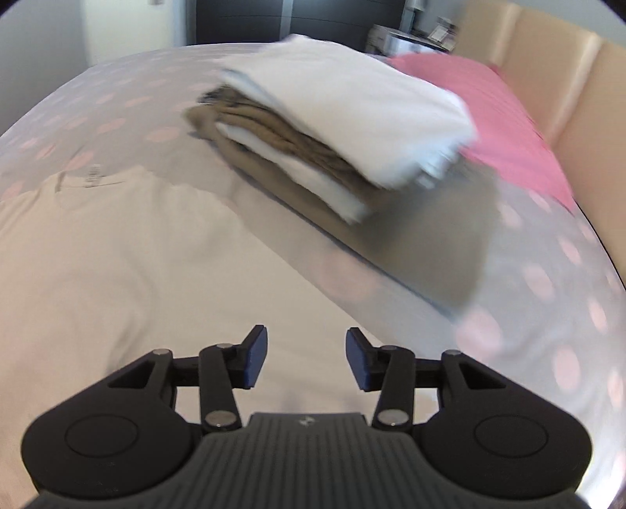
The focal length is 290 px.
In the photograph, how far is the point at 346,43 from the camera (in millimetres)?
1891

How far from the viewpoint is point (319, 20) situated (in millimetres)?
1739

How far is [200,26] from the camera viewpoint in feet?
5.612

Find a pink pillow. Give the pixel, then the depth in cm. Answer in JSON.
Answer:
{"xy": [508, 129], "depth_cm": 53.6}

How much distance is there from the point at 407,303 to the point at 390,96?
256 millimetres

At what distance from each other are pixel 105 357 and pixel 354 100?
0.387m

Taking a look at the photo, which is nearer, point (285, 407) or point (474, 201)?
point (285, 407)

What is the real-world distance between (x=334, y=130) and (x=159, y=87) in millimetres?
739

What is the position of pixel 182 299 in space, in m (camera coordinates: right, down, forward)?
(-0.135, 0.039, 0.291)

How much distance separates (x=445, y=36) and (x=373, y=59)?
5.193 ft

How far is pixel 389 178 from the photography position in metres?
0.270

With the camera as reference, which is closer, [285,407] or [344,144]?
[285,407]

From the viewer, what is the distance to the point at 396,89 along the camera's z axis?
0.327 metres

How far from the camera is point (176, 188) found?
401mm

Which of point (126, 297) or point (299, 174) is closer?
point (126, 297)

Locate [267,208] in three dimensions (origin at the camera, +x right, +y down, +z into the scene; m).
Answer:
(-0.056, -0.074, 0.392)

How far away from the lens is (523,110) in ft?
1.994

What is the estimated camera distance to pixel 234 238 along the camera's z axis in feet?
1.155
